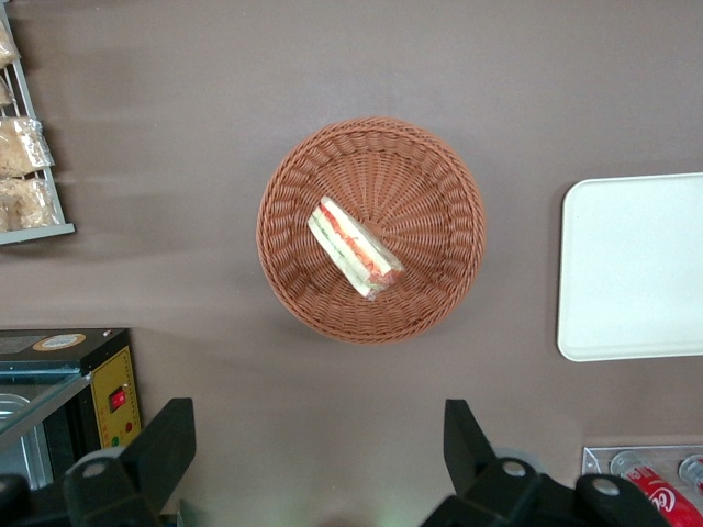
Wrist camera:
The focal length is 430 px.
Hey, which is nearer the camera, the sandwich at 355,246 or the surface at 259,457?
1) the sandwich at 355,246 2) the surface at 259,457
1
Give the depth of the surface at 307,183 relative to the camera.
1) 17 cm 2) 57 cm 3) 9 cm 4) 31 cm
2
Depth reading at the basket at 441,177?
1) 55 cm 2) 12 cm 3) 25 cm 4) 120 cm
1
Give me the depth of the surface at 105,27.
1) 36 cm 2) 55 cm
2
